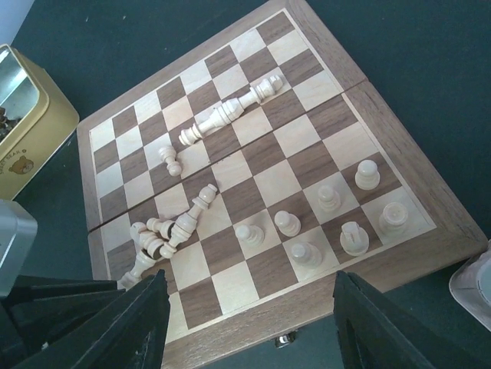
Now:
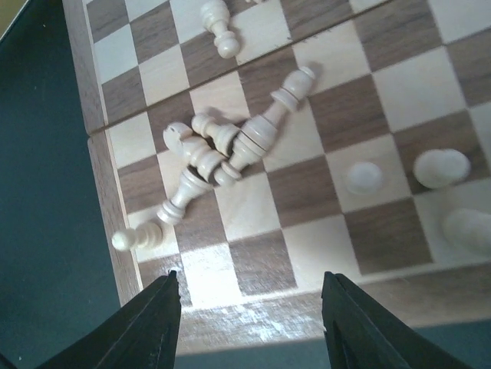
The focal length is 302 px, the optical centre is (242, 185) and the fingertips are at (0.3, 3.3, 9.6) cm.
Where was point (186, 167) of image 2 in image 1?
[141, 249]
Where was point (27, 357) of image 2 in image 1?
out of view
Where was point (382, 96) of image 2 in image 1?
[259, 188]
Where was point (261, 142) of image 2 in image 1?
[187, 229]
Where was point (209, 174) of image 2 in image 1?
[153, 253]
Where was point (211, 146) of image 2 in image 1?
[157, 235]
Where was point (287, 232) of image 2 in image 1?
[214, 278]
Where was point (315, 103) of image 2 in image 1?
[225, 196]
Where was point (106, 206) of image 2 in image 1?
[97, 278]
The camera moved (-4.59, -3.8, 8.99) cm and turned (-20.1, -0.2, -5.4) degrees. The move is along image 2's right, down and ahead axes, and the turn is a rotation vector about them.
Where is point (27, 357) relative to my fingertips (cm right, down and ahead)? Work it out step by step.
Match in image 1: out of view, so can't triangulate
Depth ≈ 24.6 cm
Right of the camera ≈ -17.8 cm
Down from the camera ≈ 14.2 cm
From the fingertips = (right, down, depth) − fingertips = (-17.8, 14.2, 24.6) − (0.3, 3.3, 9.6) = (-18.1, 10.9, 15.0) cm
Between the fingers? no
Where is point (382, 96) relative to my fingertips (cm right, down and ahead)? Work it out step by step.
Match in image 1: (259, 188)
Lens distortion: small
Corrected for the turn = (259, 188) rotated by (20.1, 0.2, 5.4) degrees = (266, 80)
Shift in x = 266 − 382 = -116 px
Pixels from centre = 266 − 242 = 24 px
Depth = (focal length × move right − pixels from centre × move ahead) ÷ shift = (302 × (-4.59) − 24 × 8.99) ÷ (-116) = (-1386.18 − 215.76) ÷ (-116) = -1601.94 ÷ (-116) = 13.8 cm
Right of the camera = (x − centre x) × depth ÷ focal length = (382 − 242) × 13.8 ÷ 302 = 6.4 cm
Down from the camera = (y − centre y) × depth ÷ focal length = (96 − 185) × 13.8 ÷ 302 = -4.1 cm
From the fingertips = (right, down, depth) − fingertips = (6.4, -4.1, 13.8) − (0.3, 3.3, 9.6) = (6.1, -7.4, 4.2) cm
Between the fingers? no
